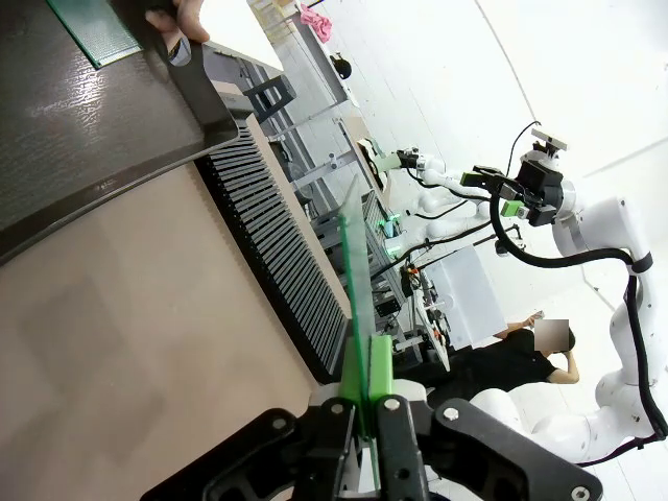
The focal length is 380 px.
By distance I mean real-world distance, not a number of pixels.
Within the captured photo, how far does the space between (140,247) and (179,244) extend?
60mm

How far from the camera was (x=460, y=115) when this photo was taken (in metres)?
3.739

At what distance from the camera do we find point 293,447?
0.321ft

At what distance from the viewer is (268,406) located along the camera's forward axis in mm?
415

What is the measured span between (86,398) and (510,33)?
444.8 centimetres

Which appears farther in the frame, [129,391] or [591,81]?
[591,81]

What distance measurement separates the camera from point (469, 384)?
250.1cm

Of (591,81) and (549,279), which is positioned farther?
(549,279)

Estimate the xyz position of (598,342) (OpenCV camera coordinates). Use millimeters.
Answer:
(2840, 934, 3315)

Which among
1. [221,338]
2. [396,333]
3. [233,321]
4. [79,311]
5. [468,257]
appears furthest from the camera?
[396,333]

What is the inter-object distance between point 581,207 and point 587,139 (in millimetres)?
3980

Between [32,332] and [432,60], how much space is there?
4.184 m

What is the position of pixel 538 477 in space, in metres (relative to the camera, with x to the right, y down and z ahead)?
(0.048, 0.052, 0.069)

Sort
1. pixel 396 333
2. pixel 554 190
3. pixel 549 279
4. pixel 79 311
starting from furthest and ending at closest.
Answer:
pixel 549 279 → pixel 396 333 → pixel 554 190 → pixel 79 311

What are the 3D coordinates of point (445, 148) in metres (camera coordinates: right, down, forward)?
(1.205, -1.170, 3.908)

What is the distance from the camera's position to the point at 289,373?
19.34 inches

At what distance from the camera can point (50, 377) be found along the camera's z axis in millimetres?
194

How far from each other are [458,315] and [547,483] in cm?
258.3

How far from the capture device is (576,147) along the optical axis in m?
3.567

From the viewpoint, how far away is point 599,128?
11.170ft

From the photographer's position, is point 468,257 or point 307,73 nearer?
point 468,257

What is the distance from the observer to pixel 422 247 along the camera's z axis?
248.8 centimetres
